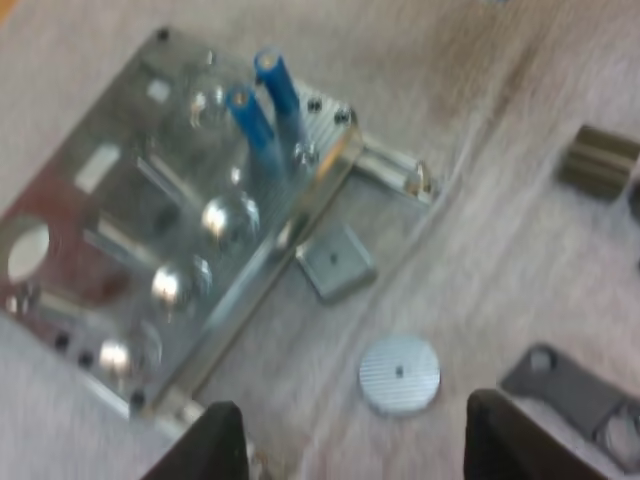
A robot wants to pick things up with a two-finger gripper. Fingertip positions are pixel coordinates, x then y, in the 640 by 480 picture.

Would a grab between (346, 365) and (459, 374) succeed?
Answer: Yes

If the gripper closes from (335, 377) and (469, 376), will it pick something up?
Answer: Yes

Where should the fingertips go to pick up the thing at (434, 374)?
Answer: [[353, 403], [450, 350]]

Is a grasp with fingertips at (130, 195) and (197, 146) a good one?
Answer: Yes

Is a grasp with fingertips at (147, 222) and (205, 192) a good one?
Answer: No

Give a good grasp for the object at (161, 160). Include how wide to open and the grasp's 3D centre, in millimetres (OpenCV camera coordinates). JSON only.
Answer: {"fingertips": [[137, 187], [194, 161]], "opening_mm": 42, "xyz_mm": [-110, -50, 403]}

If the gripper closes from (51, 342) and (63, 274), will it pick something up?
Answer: Yes

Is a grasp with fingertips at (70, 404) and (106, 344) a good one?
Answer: No

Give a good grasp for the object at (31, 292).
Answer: [[45, 336], [76, 279]]

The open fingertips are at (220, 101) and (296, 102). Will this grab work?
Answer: No

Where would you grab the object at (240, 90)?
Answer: [[233, 140], [274, 109]]

